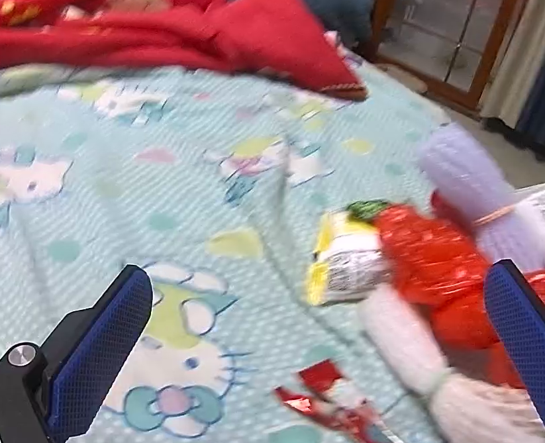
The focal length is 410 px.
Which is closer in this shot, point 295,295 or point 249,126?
point 295,295

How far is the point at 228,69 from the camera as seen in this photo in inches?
19.08

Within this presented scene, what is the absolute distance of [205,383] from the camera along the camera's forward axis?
0.194 meters

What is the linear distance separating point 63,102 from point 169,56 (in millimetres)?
145

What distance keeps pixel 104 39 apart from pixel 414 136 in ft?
1.250

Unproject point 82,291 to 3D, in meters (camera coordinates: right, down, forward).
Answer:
(-0.110, 0.044, 0.217)

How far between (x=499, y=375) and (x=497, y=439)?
1.32 inches

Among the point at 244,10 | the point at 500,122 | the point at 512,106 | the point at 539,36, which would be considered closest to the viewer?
the point at 244,10

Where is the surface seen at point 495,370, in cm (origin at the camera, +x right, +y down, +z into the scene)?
(10.8, 7.9, 17.3)

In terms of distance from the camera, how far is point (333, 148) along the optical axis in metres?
0.396

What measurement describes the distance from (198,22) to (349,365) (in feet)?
1.422

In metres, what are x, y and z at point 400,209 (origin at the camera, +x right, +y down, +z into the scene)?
(0.075, -0.006, 0.233)

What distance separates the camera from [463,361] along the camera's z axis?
197mm

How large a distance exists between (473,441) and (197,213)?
227 mm

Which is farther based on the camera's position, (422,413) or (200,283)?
(200,283)

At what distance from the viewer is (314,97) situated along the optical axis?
49.0 cm

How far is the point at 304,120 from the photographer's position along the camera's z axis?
0.430m

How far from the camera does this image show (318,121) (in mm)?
438

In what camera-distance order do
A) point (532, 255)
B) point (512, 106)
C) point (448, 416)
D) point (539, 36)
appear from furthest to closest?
1. point (512, 106)
2. point (539, 36)
3. point (532, 255)
4. point (448, 416)

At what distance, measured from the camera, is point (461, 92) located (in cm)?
216.6

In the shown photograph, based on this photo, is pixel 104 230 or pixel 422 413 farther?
pixel 104 230

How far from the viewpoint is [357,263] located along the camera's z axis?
0.248 meters

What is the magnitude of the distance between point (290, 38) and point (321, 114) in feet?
0.377
